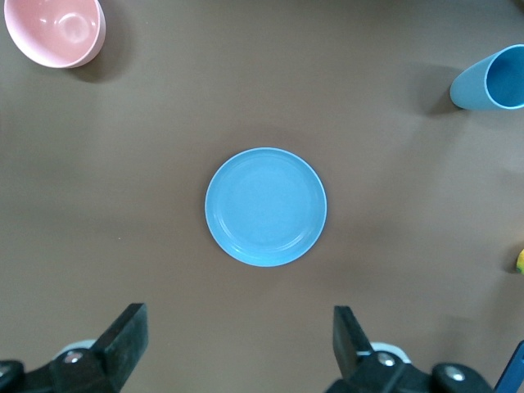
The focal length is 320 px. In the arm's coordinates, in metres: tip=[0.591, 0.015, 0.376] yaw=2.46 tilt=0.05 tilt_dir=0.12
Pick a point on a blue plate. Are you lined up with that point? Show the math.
Blue plate: at (266, 204)
Spot straight below the gripper: (262, 200)
Error right in the picture: about 0.006 m
Error up in the picture: about -0.007 m
Picture right, in the arm's axes = (cos(yaw), sin(yaw)) = (cos(2.46), sin(2.46)) = (-0.777, 0.630)
Picture up, in the arm's axes = (-sin(yaw), cos(yaw)) = (-0.630, -0.777)
Move = error right * picture right + error up * picture up = 0.006 * (-0.777, 0.630) + (-0.007) * (-0.630, -0.777) = (0.000, 0.009) m
New position = tip + move = (0.591, 0.015) + (0.000, 0.009) = (0.591, 0.024) m
Length of the move = sqrt(0.000^2 + 0.009^2) = 0.009 m
Lined up (within 0.02 m)? 0.009 < 0.02, so yes
